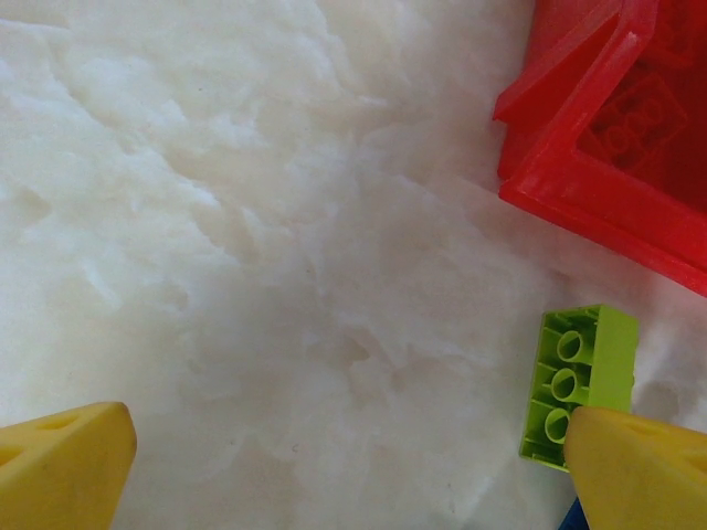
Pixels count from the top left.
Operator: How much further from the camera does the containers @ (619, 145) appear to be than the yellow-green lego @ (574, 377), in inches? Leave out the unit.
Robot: 1.3
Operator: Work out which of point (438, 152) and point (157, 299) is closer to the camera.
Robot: point (157, 299)
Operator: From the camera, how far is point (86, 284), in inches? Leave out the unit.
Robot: 5.6
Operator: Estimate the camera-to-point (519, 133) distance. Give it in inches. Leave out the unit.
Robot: 7.6
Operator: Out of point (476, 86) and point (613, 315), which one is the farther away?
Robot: point (476, 86)
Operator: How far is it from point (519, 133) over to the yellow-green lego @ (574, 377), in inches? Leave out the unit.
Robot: 4.2
